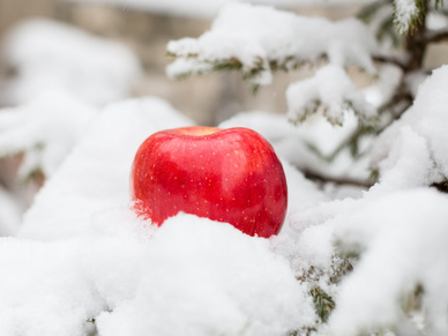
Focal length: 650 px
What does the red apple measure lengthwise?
Around 7.8 cm

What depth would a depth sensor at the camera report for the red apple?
Around 31.8 cm

